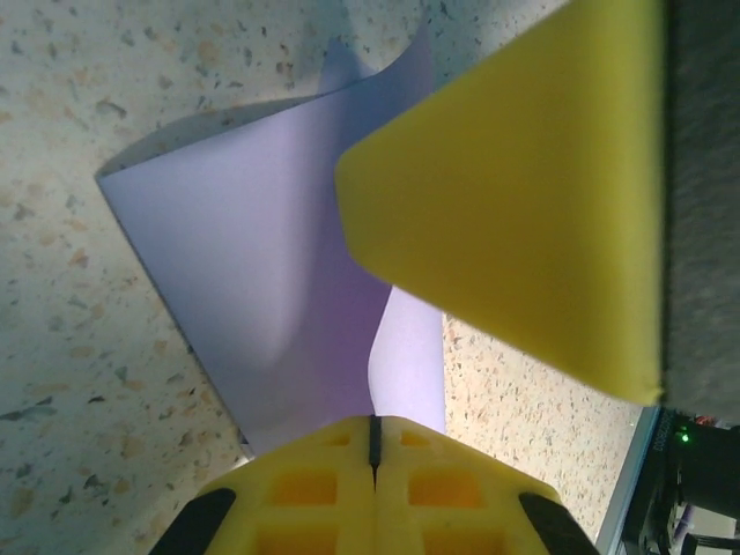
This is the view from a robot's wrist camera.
[request] How far away from the viewer does point x=248, y=327 sit?
[reply] 0.097 meters
[request] Please report the distance between the lens and point x=63, y=68.
[reply] 0.072 meters
[request] What distance is point x=638, y=501 from the camera at?
[reply] 0.315 meters
[request] Could you figure out which of point x=563, y=149 and point x=443, y=342 is farther away?
[reply] point x=443, y=342
[request] Which has the lower depth value, point x=285, y=226 or point x=385, y=47?
[reply] point x=285, y=226
[request] How far apart are point x=63, y=68 and point x=443, y=342 in real space, point to point?
[reply] 0.119 meters
[request] If you measured straight from point x=563, y=149 to point x=248, y=327 with a ruler, what would you get?
[reply] 0.077 meters
